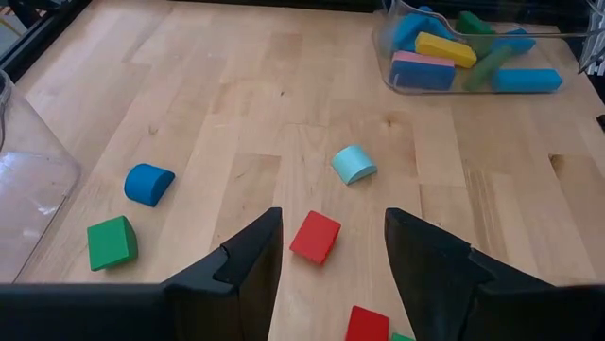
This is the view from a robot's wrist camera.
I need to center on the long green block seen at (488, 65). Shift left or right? Confirmed: right.
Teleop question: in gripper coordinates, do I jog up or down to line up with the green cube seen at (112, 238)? It's down in the gripper's frame.
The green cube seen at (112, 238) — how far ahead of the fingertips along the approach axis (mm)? Something like 118 millimeters.
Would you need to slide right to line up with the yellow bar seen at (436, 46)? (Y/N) Y
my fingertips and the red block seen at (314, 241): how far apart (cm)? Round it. It's 14 centimeters.
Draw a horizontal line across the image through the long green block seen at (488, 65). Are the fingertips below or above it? In the image, the fingertips are below the long green block seen at (488, 65).
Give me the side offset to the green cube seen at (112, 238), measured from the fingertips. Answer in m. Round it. About 0.17 meters left, I think.
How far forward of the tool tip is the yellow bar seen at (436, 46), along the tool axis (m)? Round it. Approx. 0.30 meters.
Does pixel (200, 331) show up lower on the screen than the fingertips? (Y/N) Y.
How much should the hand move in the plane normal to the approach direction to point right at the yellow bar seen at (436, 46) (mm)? Go 148 millimeters right and 73 millimeters up.
